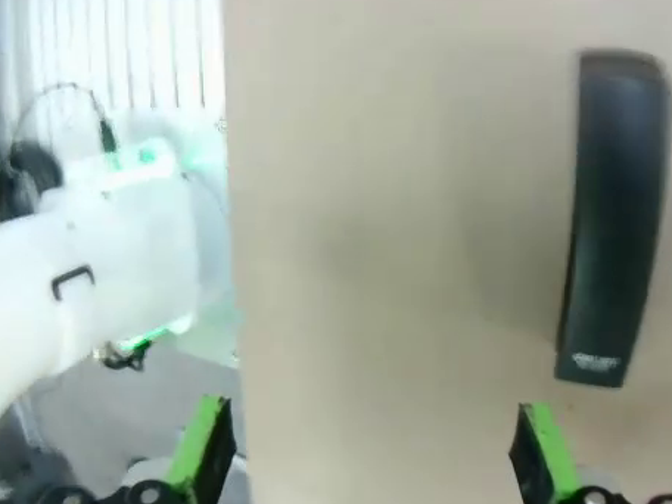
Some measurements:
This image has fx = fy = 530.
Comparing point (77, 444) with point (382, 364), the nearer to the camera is point (382, 364).
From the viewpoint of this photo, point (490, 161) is 205 mm away.
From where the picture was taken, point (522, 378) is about 226 mm away.
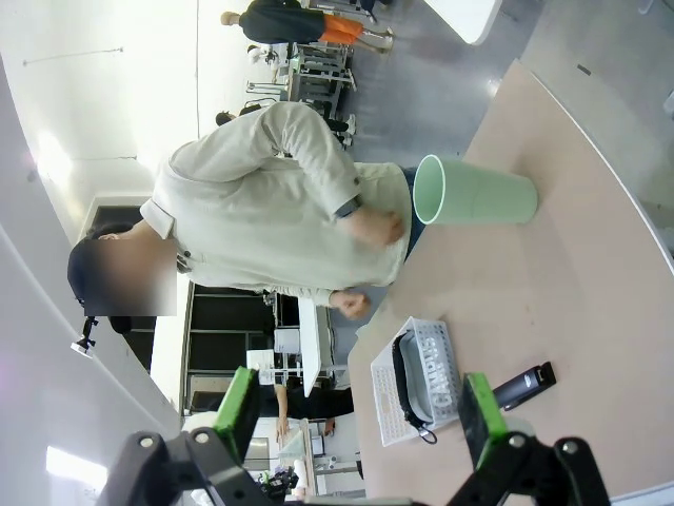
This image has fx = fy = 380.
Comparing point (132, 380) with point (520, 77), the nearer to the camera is point (520, 77).
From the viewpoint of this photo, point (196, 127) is 5118 mm away.
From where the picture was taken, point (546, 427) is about 426 mm away.
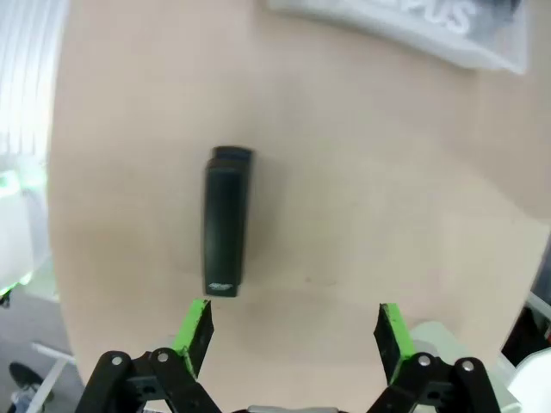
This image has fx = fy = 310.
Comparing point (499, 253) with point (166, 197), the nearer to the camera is point (166, 197).
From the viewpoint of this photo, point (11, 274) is 311 mm away.
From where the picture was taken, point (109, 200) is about 252 mm away.
